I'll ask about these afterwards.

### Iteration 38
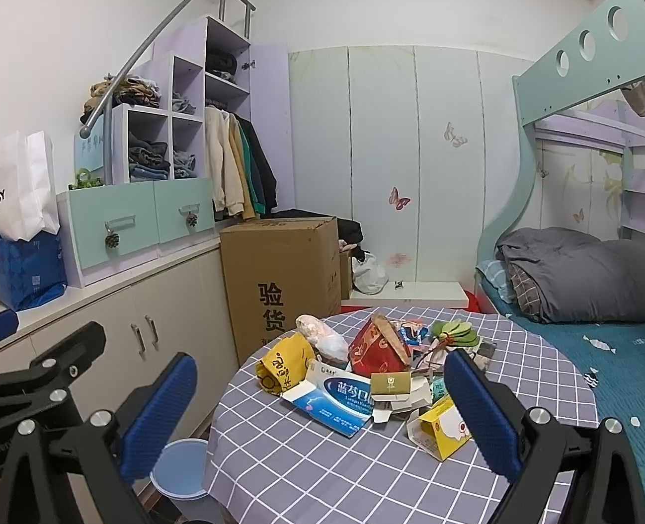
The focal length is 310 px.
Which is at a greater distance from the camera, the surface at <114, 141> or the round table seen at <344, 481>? Looks like the surface at <114, 141>.
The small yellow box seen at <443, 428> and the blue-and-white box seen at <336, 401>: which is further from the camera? It's the blue-and-white box.
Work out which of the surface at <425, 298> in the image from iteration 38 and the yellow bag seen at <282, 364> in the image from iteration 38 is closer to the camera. Closer: the yellow bag seen at <282, 364> in the image from iteration 38
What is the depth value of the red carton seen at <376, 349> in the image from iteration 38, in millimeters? Around 414 millimetres.

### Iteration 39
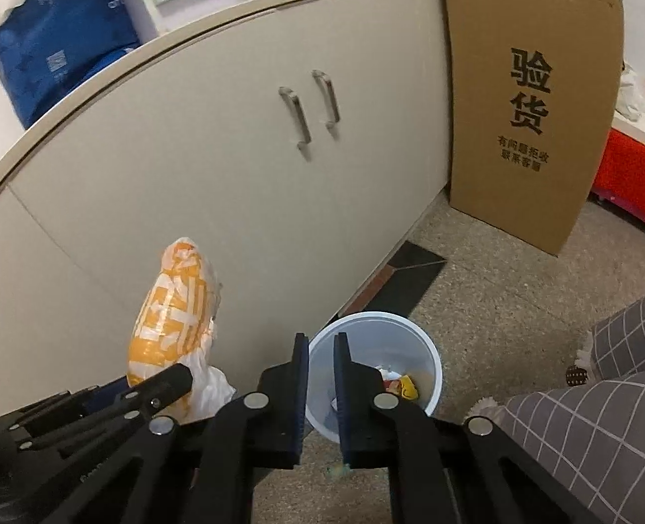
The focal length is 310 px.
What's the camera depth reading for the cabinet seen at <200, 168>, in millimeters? 336 millimetres, roughly.
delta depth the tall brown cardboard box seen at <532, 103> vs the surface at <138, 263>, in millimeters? Depth difference is 205 millimetres.
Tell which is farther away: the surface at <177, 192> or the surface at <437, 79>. The surface at <437, 79> is deeper.
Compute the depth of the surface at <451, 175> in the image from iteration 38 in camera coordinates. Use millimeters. Roughly 1567 millimetres from the viewpoint.

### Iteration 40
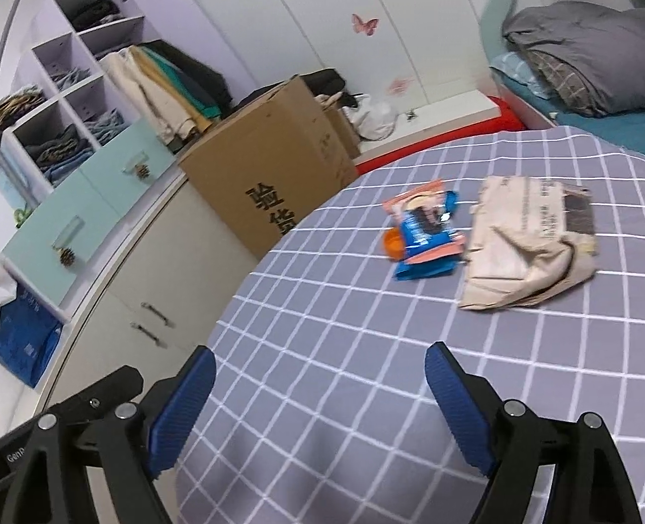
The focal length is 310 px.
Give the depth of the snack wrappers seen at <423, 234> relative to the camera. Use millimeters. The depth is 231 millimetres.
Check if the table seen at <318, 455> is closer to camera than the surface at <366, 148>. yes

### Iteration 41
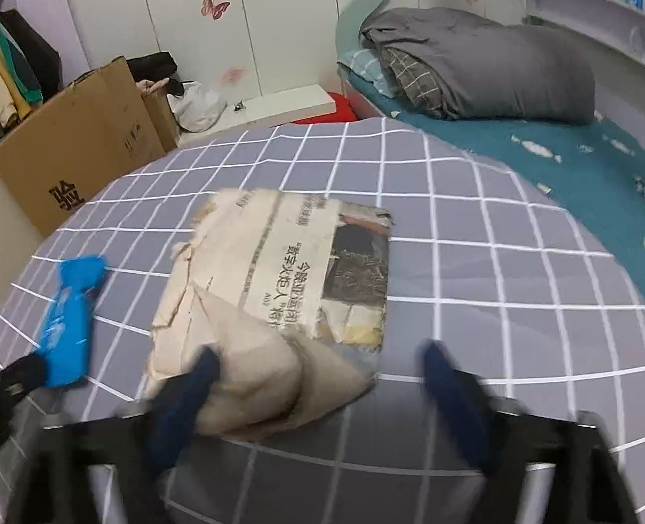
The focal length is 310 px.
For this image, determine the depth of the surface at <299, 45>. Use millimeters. About 1087 millimetres.
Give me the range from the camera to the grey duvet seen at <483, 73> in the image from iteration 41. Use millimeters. The camera is 676 millimetres from the grey duvet seen at <483, 73> in the image from iteration 41.
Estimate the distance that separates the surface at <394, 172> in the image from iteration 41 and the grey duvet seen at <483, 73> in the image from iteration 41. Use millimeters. Estimated: 801 millimetres.
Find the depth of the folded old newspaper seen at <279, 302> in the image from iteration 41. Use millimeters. Its depth is about 127 millimetres.
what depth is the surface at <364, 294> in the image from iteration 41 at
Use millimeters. 128 millimetres, roughly.
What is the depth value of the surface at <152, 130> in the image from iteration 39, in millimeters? The surface at <152, 130> in the image from iteration 39 sits about 270 millimetres away.
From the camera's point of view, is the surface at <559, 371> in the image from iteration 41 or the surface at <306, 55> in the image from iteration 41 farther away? The surface at <306, 55> in the image from iteration 41 lies farther out.
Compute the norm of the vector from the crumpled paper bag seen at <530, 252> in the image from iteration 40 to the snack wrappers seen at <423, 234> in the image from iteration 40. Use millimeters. My estimate is 88 millimetres.
